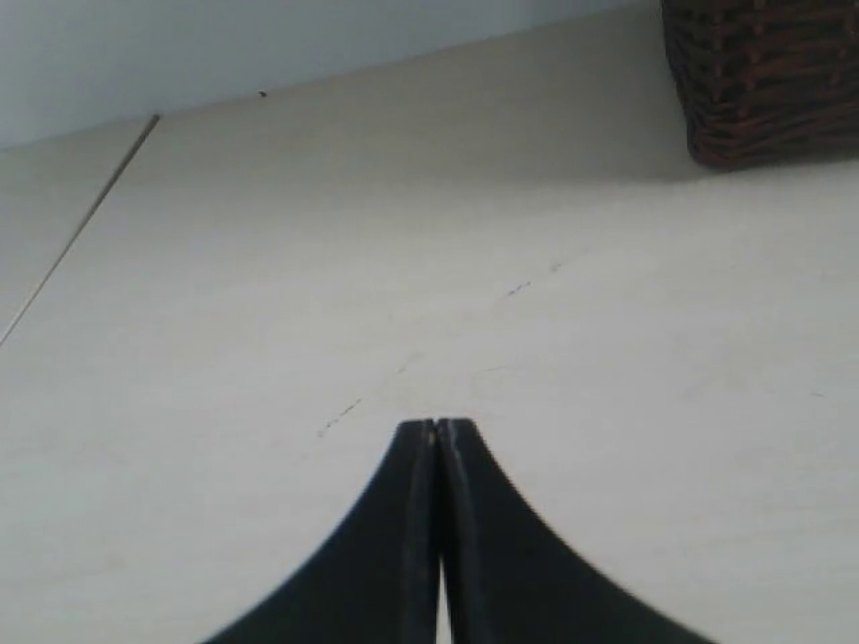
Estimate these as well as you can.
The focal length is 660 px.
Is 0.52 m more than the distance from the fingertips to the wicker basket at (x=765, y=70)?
yes
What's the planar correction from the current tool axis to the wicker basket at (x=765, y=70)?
0.176 m to the right and 0.058 m up
